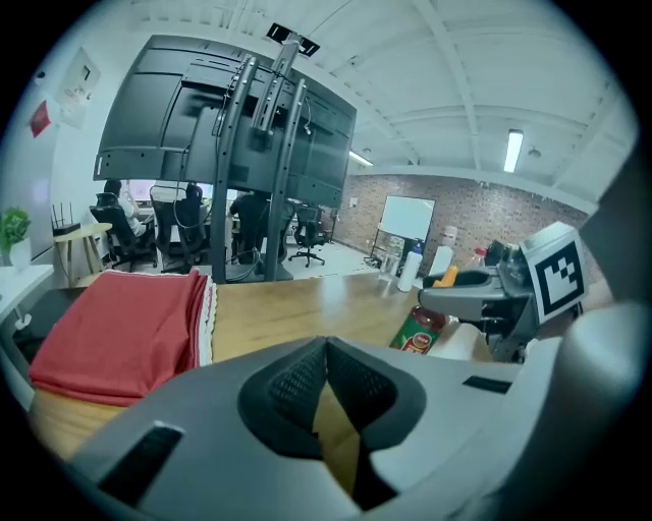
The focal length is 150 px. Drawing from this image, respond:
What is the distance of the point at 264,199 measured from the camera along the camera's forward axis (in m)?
1.329

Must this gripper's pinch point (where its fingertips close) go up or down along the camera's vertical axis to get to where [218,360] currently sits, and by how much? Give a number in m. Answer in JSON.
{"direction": "down", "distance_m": 0.103}

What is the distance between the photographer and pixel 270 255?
0.648 metres

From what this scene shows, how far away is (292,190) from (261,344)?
0.679 m

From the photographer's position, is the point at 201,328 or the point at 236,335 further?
the point at 236,335

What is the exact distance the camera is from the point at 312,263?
3156mm

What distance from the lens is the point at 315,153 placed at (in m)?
0.741

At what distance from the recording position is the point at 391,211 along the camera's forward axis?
371.0cm

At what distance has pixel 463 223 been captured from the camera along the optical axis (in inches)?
114.27

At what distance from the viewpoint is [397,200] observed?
3558 mm

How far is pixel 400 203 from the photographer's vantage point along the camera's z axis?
3.490 meters

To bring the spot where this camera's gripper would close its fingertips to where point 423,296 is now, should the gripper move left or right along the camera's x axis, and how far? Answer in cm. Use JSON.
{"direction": "right", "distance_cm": 11.5}

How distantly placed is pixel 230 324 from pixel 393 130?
13.171 ft

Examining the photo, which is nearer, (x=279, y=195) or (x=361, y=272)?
(x=279, y=195)

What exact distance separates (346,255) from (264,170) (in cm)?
385.5

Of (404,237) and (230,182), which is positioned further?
(404,237)

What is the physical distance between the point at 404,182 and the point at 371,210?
1370 millimetres

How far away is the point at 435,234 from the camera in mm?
3431

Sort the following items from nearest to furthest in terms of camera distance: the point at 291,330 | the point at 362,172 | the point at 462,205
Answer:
the point at 291,330, the point at 462,205, the point at 362,172

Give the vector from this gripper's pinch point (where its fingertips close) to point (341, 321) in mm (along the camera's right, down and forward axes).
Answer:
(29, 95, 229)

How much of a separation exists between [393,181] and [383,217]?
4.497ft

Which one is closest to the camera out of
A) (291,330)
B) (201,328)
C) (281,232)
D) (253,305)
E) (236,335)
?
(201,328)

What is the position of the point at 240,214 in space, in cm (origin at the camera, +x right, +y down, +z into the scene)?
(-84.0, -42.8, 138.5)

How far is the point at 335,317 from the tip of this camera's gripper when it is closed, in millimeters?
251

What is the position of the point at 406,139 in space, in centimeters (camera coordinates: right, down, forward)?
(189.0, -273.6, 281.3)

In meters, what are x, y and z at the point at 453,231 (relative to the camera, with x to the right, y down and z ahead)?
(2.886, -0.581, 2.854)

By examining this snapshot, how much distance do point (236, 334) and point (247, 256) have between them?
4.507ft
